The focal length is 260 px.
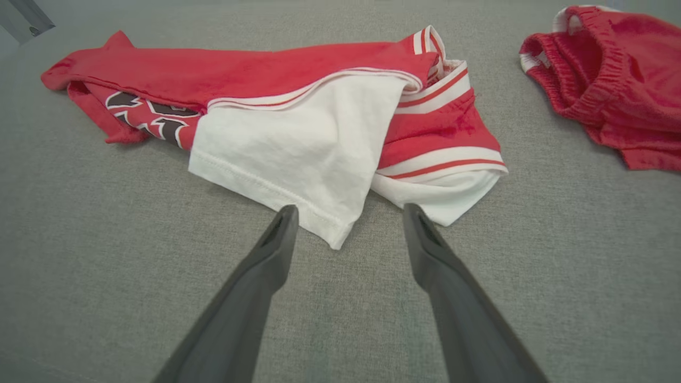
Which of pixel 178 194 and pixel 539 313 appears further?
pixel 178 194

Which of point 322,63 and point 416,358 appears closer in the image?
point 416,358

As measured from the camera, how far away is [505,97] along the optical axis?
0.744 ft

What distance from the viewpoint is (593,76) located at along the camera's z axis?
19.0cm

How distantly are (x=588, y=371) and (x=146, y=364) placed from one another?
0.866ft

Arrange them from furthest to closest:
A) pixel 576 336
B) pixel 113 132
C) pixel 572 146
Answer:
pixel 113 132, pixel 572 146, pixel 576 336

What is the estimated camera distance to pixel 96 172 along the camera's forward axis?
8.65 inches

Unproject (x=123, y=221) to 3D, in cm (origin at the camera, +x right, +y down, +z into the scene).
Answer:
(-16.7, 2.4, 19.7)

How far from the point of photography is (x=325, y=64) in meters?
0.215

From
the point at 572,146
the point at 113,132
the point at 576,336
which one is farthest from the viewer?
the point at 113,132

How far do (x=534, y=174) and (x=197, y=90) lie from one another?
269 mm

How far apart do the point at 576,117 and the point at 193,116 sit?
0.304 m

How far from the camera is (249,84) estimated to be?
8.08 inches

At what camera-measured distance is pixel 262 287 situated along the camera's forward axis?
0.235 ft

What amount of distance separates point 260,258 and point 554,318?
0.173 metres

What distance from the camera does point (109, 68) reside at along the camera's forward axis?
23.6 cm

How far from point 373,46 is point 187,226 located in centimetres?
22.0

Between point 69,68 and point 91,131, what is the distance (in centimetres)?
12.0

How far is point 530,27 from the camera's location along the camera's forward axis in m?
0.292

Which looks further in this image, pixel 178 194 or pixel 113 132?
pixel 113 132

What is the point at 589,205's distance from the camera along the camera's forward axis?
0.175m

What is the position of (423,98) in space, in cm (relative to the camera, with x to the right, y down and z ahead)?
(5.7, -6.3, 17.9)

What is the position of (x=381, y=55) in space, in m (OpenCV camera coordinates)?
(0.033, -0.109, 0.211)
